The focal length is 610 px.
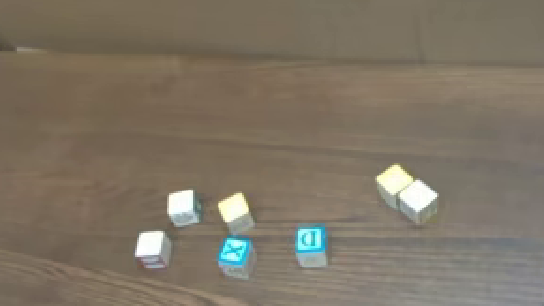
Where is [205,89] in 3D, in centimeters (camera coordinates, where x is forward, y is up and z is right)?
(90.3, 9.7, -10.0)

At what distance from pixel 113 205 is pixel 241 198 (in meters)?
0.191

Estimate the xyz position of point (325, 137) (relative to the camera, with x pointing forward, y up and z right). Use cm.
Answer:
(78.0, 2.1, 6.7)

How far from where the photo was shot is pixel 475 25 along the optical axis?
2.467 ft

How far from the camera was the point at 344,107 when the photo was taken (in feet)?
2.641

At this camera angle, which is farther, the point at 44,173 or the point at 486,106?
the point at 44,173

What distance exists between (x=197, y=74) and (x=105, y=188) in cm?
22.7

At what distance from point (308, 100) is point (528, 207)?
30.9cm

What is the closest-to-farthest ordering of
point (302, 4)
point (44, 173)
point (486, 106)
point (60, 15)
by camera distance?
point (486, 106)
point (302, 4)
point (44, 173)
point (60, 15)

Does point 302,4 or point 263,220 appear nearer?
point 263,220

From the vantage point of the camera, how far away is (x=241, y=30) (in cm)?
89.3

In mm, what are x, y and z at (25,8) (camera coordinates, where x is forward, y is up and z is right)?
(1051, 259, -443)

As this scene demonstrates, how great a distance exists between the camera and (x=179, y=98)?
901 mm

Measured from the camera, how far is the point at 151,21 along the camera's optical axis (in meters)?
0.951

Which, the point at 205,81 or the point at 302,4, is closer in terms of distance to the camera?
the point at 302,4

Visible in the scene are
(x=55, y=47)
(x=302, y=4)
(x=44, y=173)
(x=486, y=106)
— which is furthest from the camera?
(x=55, y=47)

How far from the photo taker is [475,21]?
2.451 feet

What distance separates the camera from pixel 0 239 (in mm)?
807

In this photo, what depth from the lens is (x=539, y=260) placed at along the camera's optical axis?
2.003 feet

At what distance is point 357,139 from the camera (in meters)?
0.764

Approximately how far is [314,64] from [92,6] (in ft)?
1.271

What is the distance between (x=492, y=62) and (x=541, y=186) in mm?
200

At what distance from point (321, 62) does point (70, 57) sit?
46.2cm
